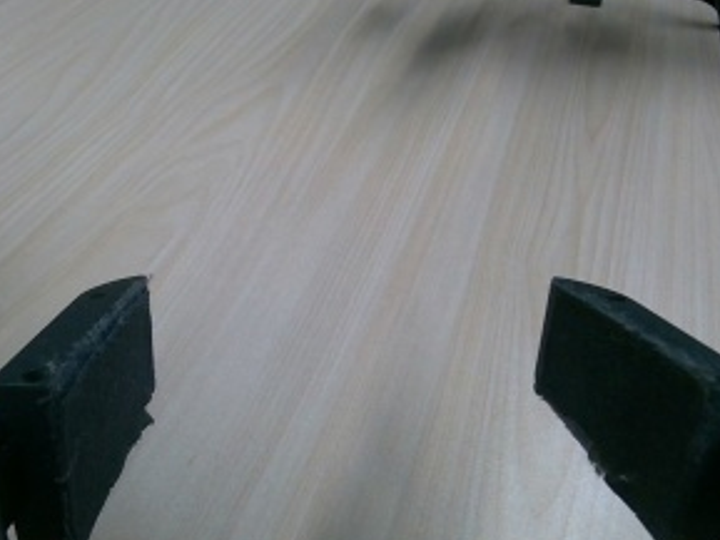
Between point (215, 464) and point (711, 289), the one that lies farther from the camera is point (711, 289).
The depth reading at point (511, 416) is 184 mm.
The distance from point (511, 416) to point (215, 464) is 98 mm.
